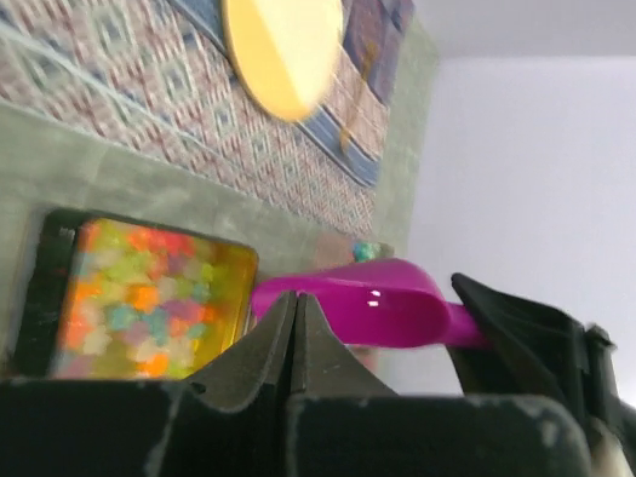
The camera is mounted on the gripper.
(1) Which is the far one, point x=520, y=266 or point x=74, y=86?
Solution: Point x=520, y=266
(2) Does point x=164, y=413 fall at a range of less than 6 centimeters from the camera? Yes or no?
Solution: Yes
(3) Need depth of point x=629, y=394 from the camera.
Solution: Approx. 81.4 centimeters
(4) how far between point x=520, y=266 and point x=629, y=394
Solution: Approx. 28.2 centimeters
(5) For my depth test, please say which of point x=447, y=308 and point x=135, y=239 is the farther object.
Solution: Point x=135, y=239
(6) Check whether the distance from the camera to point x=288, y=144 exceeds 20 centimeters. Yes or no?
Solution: Yes
